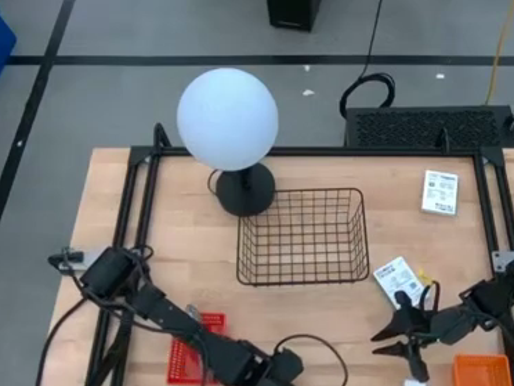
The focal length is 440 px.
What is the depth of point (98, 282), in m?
0.67
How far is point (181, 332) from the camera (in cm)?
68.3
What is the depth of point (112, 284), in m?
0.68
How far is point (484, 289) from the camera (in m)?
0.80
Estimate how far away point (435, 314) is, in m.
0.84
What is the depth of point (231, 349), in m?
0.72
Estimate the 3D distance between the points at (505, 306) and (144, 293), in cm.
60.9
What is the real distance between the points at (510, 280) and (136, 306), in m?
0.62
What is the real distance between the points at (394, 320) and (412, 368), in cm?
10.4
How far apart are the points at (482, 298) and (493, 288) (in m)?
0.03
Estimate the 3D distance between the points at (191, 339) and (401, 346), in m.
0.39
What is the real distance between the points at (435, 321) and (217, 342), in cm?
40.5
